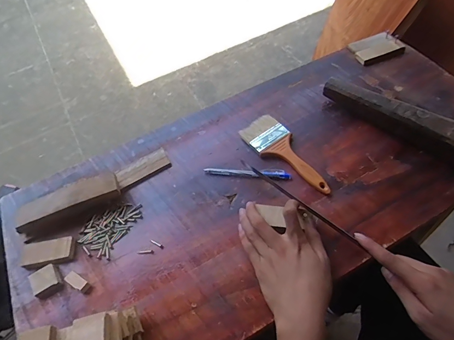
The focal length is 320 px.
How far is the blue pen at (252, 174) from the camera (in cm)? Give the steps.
Opposite edges: (203, 170), (292, 176)
Real size parallel to the image plane ≈ 14.0 cm
Size in the image = √((292 − 203)² + (176 − 170)²) = 89 px
Depth = focal length × real size ÷ size in the image = 320 × 14.0 ÷ 89 = 50.3 cm
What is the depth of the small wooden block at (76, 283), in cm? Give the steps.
Opposite edges: (67, 274), (89, 291)
Real size parallel to the image plane ≈ 3.8 cm
Size in the image = √((89 − 67)² + (291 − 274)²) = 28 px
Depth = focal length × real size ÷ size in the image = 320 × 3.8 ÷ 28 = 43.4 cm
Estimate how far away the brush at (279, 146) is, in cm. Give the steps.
Opposite edges: (251, 123), (331, 192)
Real size parallel to the image plane ≈ 17.3 cm
Size in the image = √((331 − 251)² + (192 − 123)²) = 106 px
Depth = focal length × real size ÷ size in the image = 320 × 17.3 ÷ 106 = 52.2 cm
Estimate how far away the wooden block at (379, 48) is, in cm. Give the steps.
Opposite edges: (354, 56), (399, 39)
Real size parallel to the image plane ≈ 10.0 cm
Size in the image = √((399 − 354)² + (56 − 39)²) = 48 px
Depth = focal length × real size ÷ size in the image = 320 × 10.0 ÷ 48 = 66.7 cm
